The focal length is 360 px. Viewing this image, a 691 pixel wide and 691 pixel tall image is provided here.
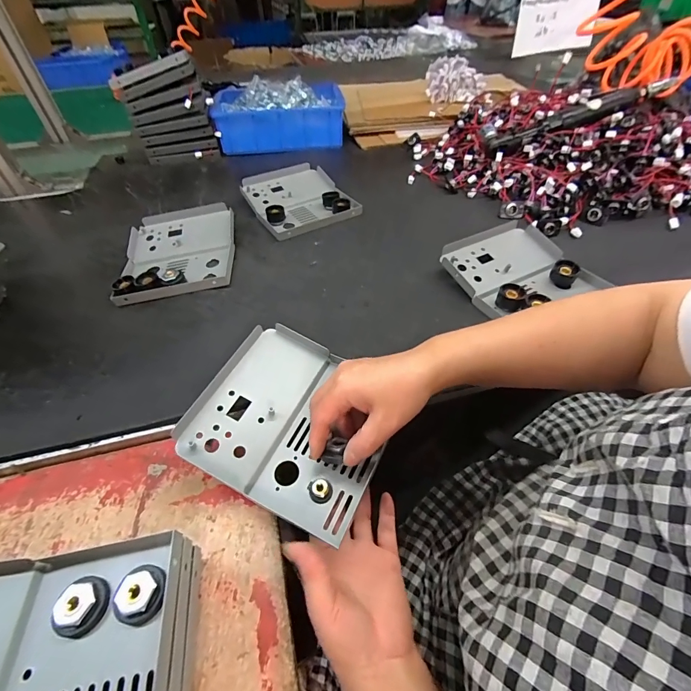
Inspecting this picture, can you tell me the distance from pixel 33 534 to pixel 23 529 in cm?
1.3

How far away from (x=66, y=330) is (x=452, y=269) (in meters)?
0.496

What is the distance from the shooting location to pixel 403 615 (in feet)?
0.877

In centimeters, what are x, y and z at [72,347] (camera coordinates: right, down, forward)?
(-32.8, 0.3, 43.1)

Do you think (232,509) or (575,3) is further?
(575,3)

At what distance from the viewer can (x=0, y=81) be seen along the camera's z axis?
1651mm

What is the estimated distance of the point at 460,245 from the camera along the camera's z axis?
0.483m

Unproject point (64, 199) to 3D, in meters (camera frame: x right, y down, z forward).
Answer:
(-0.577, -0.299, 0.737)

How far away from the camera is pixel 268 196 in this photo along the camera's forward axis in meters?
0.640

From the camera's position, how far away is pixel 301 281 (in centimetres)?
48.6

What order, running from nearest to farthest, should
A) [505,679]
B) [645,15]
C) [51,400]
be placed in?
[505,679], [51,400], [645,15]

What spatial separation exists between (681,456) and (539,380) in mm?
143

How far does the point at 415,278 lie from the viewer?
0.488m

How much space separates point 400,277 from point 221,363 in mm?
260

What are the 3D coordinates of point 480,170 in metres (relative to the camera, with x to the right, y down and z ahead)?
(0.256, -0.332, 0.681)

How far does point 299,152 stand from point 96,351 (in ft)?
2.043

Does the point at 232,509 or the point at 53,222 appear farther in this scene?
the point at 53,222

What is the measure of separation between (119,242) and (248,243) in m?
0.226

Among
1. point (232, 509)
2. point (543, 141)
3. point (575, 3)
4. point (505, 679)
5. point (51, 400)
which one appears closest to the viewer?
point (505, 679)

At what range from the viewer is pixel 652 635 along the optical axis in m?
0.150

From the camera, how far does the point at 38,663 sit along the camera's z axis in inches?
8.08

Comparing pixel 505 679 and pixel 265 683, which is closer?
pixel 505 679

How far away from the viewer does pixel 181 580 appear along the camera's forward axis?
239mm
